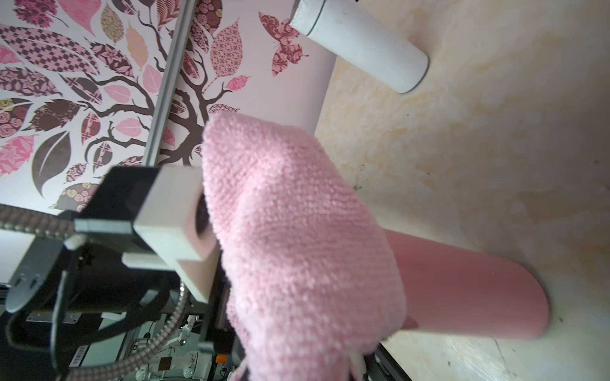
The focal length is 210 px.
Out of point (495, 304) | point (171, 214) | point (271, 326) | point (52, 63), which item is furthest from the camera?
point (52, 63)

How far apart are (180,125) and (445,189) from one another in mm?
658

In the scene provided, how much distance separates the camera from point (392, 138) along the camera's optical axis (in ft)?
1.252

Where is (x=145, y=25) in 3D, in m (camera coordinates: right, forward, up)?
(-0.400, 0.564, 0.388)

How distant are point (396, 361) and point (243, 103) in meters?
0.672

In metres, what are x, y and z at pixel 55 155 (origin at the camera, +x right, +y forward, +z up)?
(-0.606, 0.535, 0.065)

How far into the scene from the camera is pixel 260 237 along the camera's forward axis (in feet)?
0.169

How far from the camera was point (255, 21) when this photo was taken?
2.158 ft

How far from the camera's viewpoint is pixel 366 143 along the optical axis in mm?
444

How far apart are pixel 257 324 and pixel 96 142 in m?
0.744

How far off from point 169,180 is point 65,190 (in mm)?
713

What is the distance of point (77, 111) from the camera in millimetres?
539

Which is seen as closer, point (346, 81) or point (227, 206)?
point (227, 206)

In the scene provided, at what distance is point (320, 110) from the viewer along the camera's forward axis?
76.4 cm

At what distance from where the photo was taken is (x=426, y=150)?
1.025ft

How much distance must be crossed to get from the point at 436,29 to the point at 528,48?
16.1 centimetres

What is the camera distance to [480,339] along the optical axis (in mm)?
205

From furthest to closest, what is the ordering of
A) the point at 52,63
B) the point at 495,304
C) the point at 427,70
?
the point at 52,63 > the point at 427,70 > the point at 495,304

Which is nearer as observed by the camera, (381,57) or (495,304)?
(495,304)

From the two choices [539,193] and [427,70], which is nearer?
[539,193]

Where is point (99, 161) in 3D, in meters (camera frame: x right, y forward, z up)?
(-0.529, 0.570, 0.054)

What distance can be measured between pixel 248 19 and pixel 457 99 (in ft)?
2.057

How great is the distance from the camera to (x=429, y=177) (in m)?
0.298
